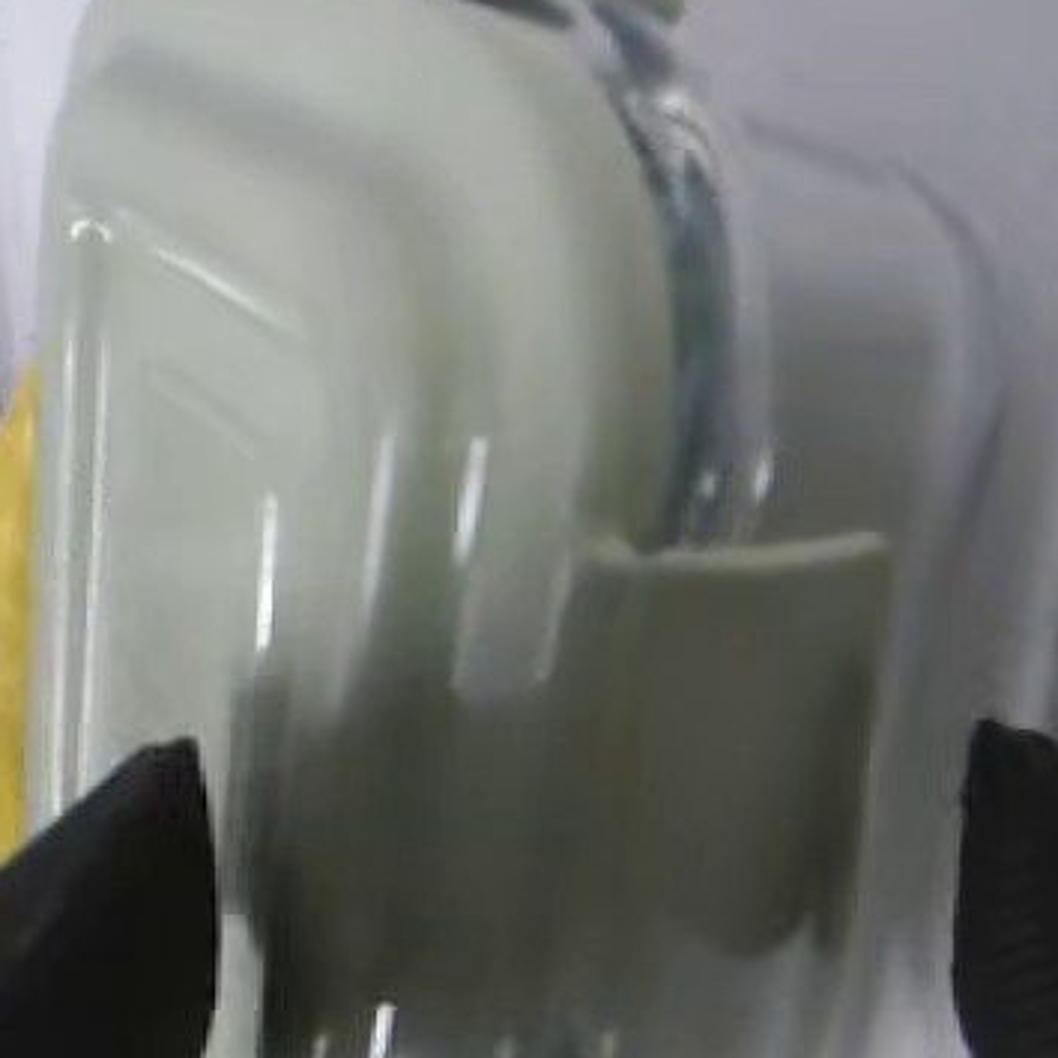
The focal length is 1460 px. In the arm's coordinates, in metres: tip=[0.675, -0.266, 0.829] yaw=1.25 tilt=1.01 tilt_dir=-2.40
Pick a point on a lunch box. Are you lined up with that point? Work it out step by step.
Lunch box: at (473, 608)
Spot straight below the gripper: (582, 833)
Gap right in the image ~ 0.010 m (as if seen from straight overhead; perspective puts the point's pixel left of the landing spot)
Gap up in the image ~ 0.019 m
Image right, in the arm's axes = (cos(yaw), sin(yaw)) = (cos(1.25), sin(1.25)) = (0.315, 0.949)
Image up, in the arm's axes = (-sin(yaw), cos(yaw)) = (-0.949, 0.315)
Move = gap right * image right + gap up * image up = 0.010 * (0.315, 0.949) + 0.019 * (-0.949, 0.315) = (-0.015, 0.015) m
Target = tip + move = (0.675, -0.266) + (-0.015, 0.015) = (0.660, -0.251) m
Length of the move = sqrt((-0.015)**2 + 0.015**2) = 0.021 m
Lined up (within 0.02 m)? 0.021 >= 0.02, so no
